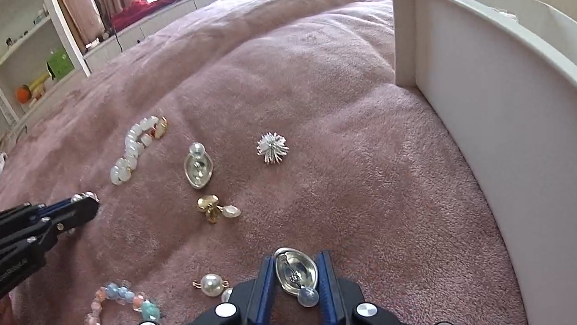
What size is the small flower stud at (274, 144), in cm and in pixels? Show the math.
Physical span ≈ 1.8 cm
Edge pixels: (263, 156), (283, 136)
Span in the image = √((283 - 263)² + (156 - 136)²) = 28 px
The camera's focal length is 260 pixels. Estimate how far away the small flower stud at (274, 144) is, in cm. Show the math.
Depth = focal length × physical span / span in the image = 260 × 1.8 / 28 = 16.7 cm
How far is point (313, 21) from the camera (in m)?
0.274
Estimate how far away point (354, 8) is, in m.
0.300
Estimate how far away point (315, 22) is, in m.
0.271
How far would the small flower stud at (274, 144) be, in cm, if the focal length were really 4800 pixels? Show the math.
Depth = focal length × physical span / span in the image = 4800 × 1.8 / 28 = 308.6 cm
